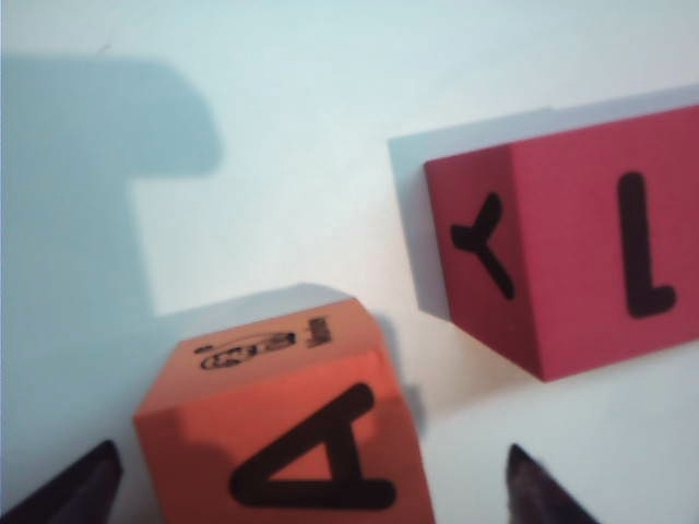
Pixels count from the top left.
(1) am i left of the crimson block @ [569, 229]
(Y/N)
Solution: Y
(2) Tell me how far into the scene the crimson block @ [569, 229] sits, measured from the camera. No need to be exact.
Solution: 98mm
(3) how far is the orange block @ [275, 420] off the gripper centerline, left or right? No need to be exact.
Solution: left 6mm
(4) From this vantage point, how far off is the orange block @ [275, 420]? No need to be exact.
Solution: 93mm
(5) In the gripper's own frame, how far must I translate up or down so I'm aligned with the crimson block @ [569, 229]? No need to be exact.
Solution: up 37mm
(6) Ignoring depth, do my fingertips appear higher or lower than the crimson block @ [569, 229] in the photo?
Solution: lower
